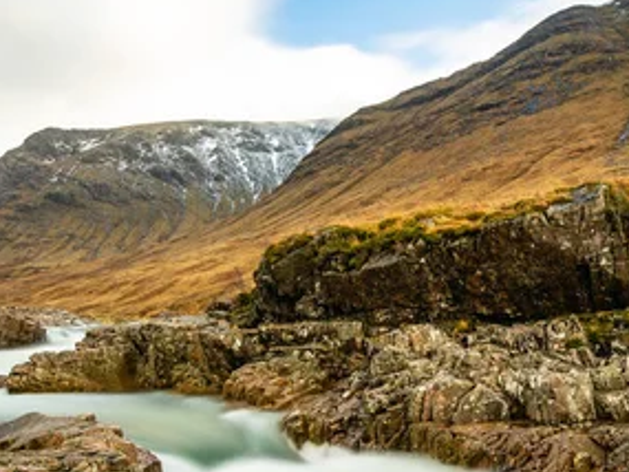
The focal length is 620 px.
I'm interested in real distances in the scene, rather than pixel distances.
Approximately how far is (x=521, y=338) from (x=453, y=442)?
929cm

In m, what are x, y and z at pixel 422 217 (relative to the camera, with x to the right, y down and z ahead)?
(7.55, -1.23, 42.90)

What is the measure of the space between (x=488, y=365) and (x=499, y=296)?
25.5 ft

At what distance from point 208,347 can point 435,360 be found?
1751 cm

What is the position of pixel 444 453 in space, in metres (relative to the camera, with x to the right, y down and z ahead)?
(5.43, 9.06, 25.32)

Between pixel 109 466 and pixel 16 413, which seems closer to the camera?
pixel 109 466

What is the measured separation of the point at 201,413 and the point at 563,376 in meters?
20.3

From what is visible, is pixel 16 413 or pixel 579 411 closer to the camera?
pixel 579 411

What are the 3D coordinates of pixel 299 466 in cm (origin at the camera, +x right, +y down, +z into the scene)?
(-68, 1054, 2784)

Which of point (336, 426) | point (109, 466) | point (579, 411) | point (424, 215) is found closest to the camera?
point (109, 466)

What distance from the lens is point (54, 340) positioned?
70054 millimetres

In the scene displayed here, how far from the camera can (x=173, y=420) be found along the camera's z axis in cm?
3492

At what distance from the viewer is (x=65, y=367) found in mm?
42652

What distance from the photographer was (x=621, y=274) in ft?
109

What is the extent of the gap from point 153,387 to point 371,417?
19.9m

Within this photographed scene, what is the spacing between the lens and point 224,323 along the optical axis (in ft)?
157

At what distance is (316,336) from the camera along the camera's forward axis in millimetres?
39159

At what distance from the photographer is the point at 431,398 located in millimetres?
27415

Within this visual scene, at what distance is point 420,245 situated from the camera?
128ft

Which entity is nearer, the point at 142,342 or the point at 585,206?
the point at 585,206

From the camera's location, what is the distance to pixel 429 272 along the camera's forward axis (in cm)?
3838

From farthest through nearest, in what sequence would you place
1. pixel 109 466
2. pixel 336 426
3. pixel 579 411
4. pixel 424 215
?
pixel 424 215
pixel 336 426
pixel 579 411
pixel 109 466

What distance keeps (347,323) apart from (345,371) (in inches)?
135
